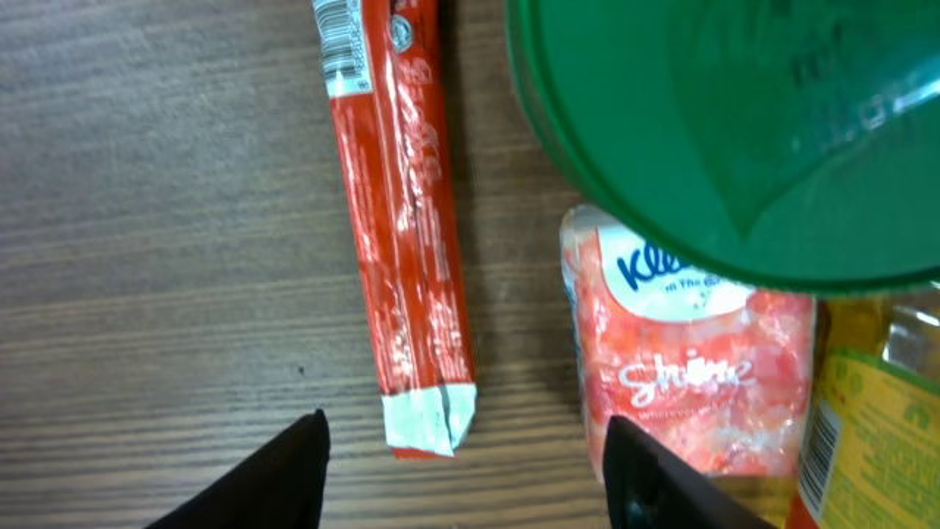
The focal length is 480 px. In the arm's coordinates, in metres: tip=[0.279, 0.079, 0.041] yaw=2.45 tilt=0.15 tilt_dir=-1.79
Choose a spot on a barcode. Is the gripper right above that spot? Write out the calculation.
Barcode: pixel (824, 431)
Going straight down, the gripper lands at: (476, 341)
Offset right in the image ≈ 0.090 m
Offset up in the image ≈ -0.014 m
Image right, in the arm's axes = (cos(yaw), sin(yaw)) = (cos(2.45), sin(2.45)) = (-0.770, 0.638)
Image up, in the arm's axes = (-sin(yaw), cos(yaw)) = (-0.638, -0.770)
Move = offset right × image right + offset up × image up = 0.090 × (-0.770, 0.638) + (-0.014) × (-0.638, -0.770) = (-0.060, 0.068) m
New position = tip + move = (0.279, 0.079) + (-0.060, 0.068) = (0.219, 0.147) m
Length of the move = √((-0.060)² + 0.068²) = 0.091 m
Lined up (within 0.02 m)? 0.091 ≥ 0.02, so no
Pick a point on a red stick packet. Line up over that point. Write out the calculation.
Red stick packet: pixel (379, 41)
Going straight down, the gripper lands at: (476, 341)
Offset right in the image ≈ -0.025 m
Offset up in the image ≈ 0.078 m
Image right, in the arm's axes = (cos(yaw), sin(yaw)) = (cos(2.45), sin(2.45)) = (-0.770, 0.638)
Image up, in the arm's axes = (-sin(yaw), cos(yaw)) = (-0.638, -0.770)
Move = offset right × image right + offset up × image up = -0.025 × (-0.770, 0.638) + 0.078 × (-0.638, -0.770) = (-0.031, -0.076) m
New position = tip + move = (0.279, 0.079) + (-0.031, -0.076) = (0.248, 0.003) m
Length of the move = √((-0.031)² + (-0.076)²) = 0.082 m
Already lined up (within 0.02 m)? 0.082 ≥ 0.02, so no
